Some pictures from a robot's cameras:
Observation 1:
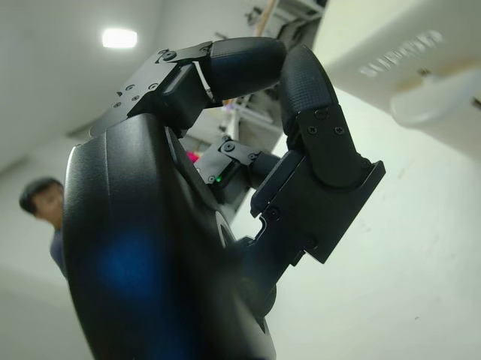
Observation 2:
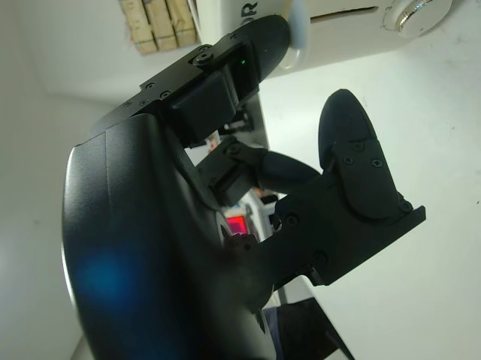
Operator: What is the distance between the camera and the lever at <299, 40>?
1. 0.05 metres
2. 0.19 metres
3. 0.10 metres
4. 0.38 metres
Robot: 3.
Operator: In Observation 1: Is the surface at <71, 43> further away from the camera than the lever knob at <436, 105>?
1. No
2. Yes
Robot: 2.
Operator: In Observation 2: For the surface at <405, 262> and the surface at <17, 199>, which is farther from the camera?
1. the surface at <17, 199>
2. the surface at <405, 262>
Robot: 1.
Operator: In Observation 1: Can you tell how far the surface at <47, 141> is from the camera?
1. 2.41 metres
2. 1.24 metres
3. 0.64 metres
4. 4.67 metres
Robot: 1.
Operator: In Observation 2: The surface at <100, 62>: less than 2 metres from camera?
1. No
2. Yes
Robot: 1.
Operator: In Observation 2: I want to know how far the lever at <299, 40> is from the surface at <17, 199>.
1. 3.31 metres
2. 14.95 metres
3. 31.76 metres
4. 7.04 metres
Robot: 1.
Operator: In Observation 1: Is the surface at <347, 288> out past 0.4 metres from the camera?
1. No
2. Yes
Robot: 1.
